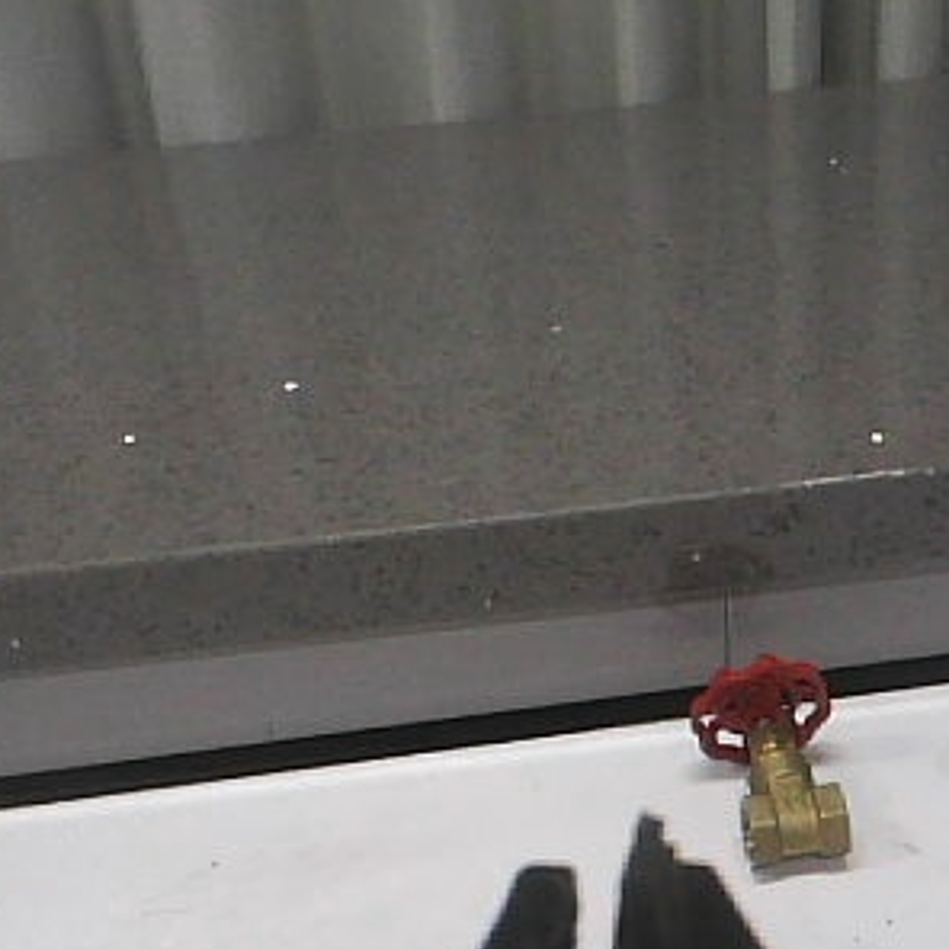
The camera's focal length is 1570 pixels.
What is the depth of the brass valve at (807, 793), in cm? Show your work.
Actual span ≈ 3.0 cm
Endpoints: (751, 793), (841, 793)
Apparent span = 841 − 751 = 90 px
Depth = focal length × actual span / apparent span = 1570 × 3.0 / 90 = 52.3 cm
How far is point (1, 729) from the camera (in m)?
0.585
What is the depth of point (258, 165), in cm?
104.4
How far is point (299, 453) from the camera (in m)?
0.626
